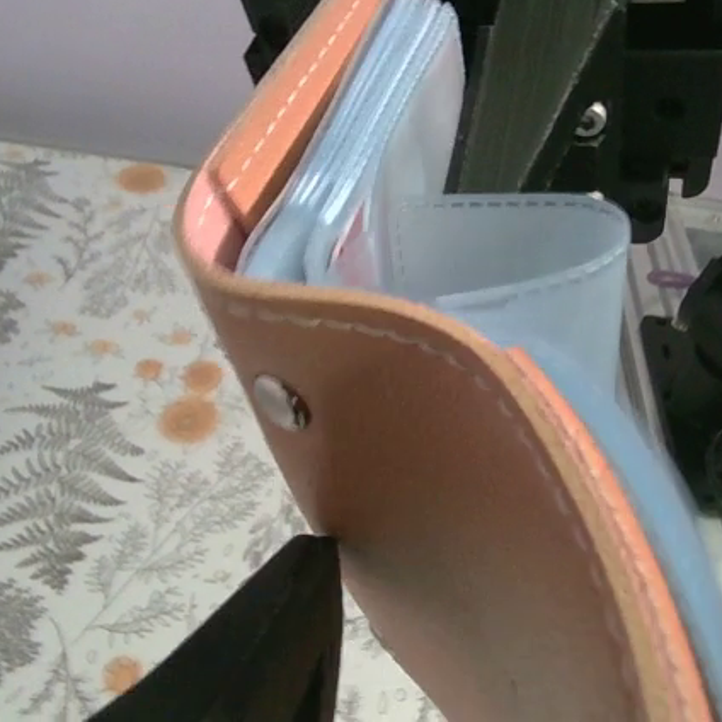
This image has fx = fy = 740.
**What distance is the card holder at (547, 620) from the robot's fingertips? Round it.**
0.02 metres.

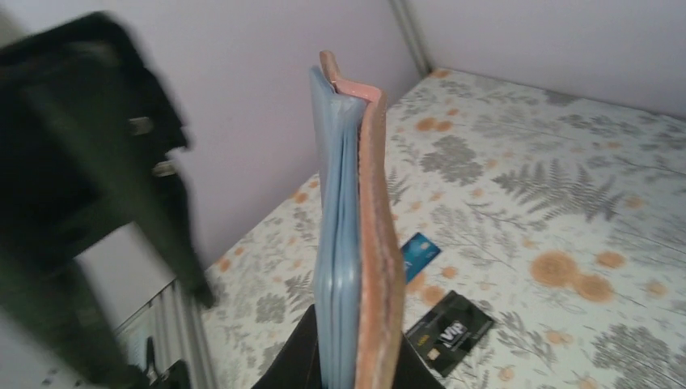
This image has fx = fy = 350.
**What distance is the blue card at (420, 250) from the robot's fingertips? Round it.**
0.42 metres.

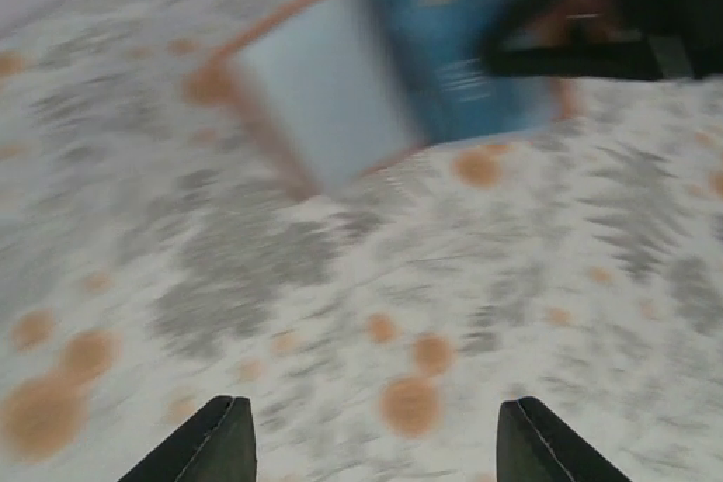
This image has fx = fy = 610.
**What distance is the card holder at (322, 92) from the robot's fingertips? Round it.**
0.21 metres.

